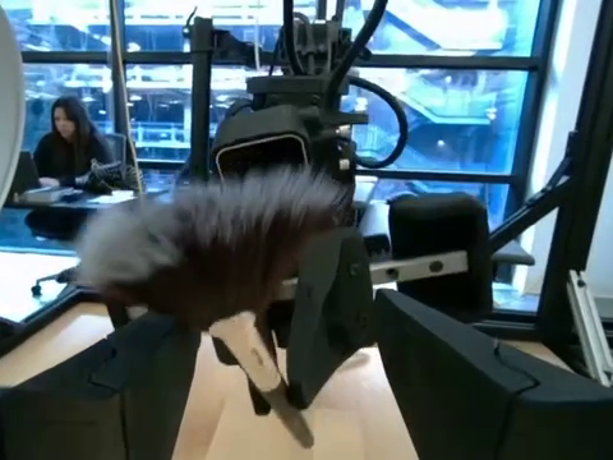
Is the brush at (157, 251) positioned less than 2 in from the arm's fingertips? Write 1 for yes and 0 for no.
1
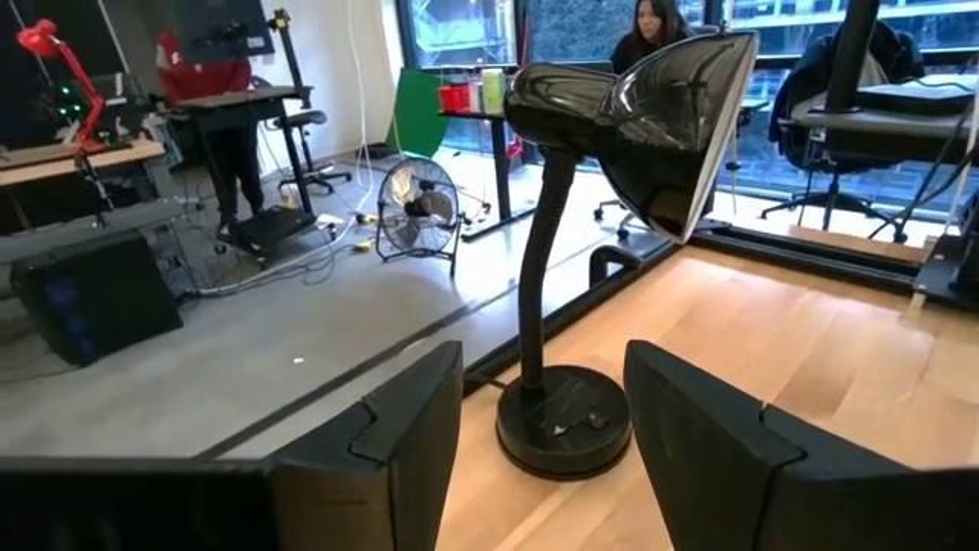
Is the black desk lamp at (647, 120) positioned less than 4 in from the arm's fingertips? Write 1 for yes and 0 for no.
0
